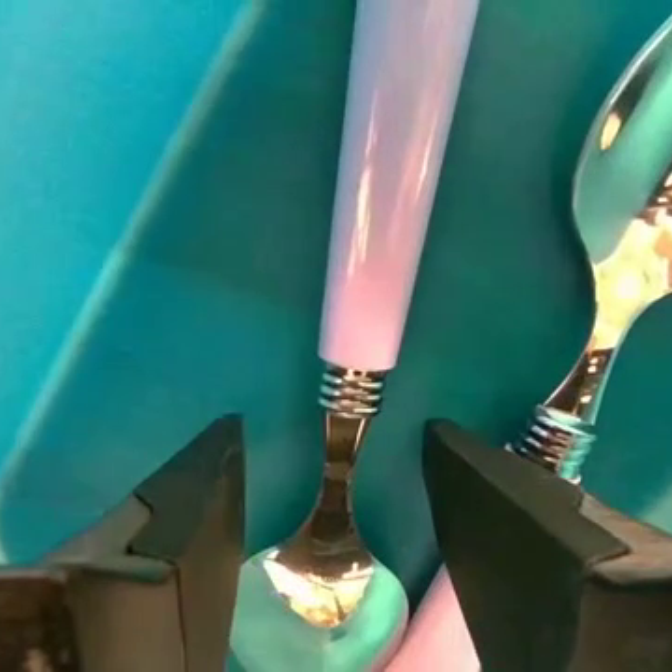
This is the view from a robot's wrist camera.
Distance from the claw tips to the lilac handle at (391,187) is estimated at 45 millimetres.
